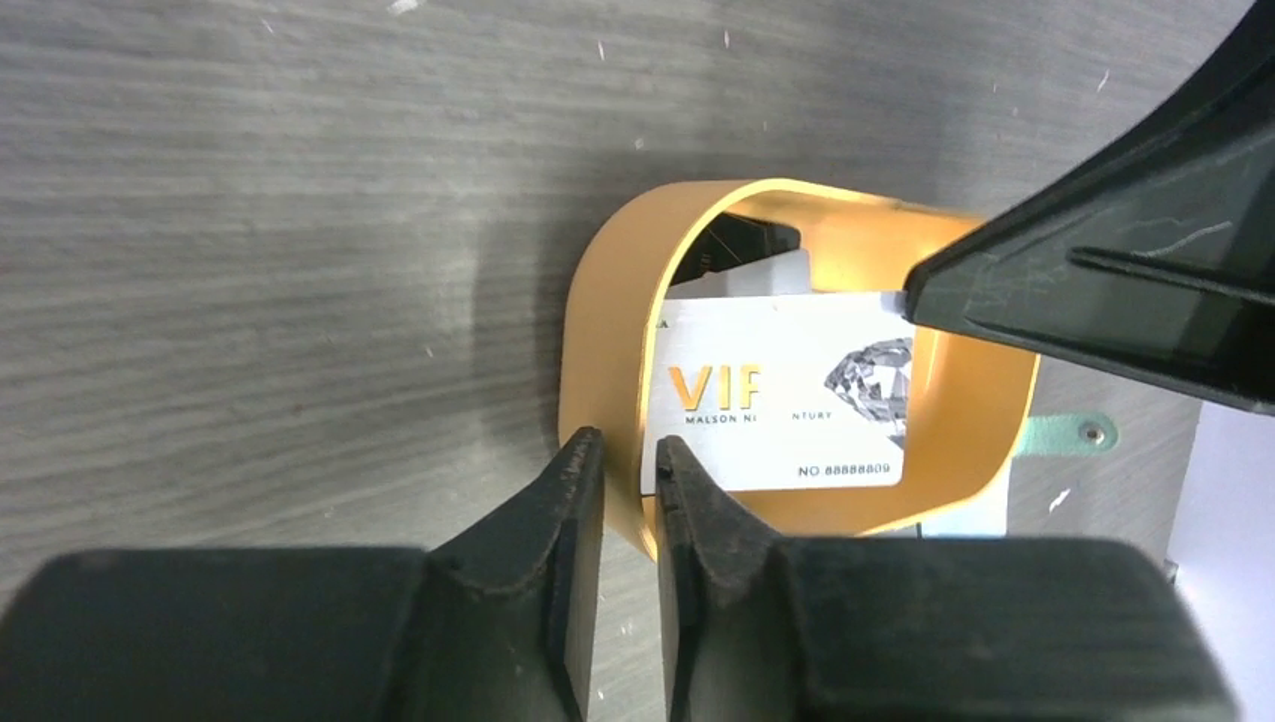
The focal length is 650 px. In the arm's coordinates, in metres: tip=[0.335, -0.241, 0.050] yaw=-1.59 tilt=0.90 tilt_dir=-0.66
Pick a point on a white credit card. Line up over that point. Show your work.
White credit card: at (781, 369)
Spot straight below the gripper: (554, 412)
Gap right in the picture ≈ 0.036 m
Gap up in the picture ≈ 0.015 m
Picture right, in the arm's axes = (cos(yaw), sin(yaw)) = (cos(-1.59), sin(-1.59)) = (-0.019, -1.000)
Picture up, in the arm's axes = (-sin(yaw), cos(yaw)) = (1.000, -0.019)
Move = gap right × picture right + gap up × picture up = 0.036 × (-0.019, -1.000) + 0.015 × (1.000, -0.019) = (0.014, -0.036) m
Goal = tip + move = (0.335, -0.241) + (0.014, -0.036) = (0.349, -0.277) m
Length of the move = √(0.014² + (-0.036)²) = 0.039 m
Already lined up (within 0.02 m)? 0.039 ≥ 0.02, so no
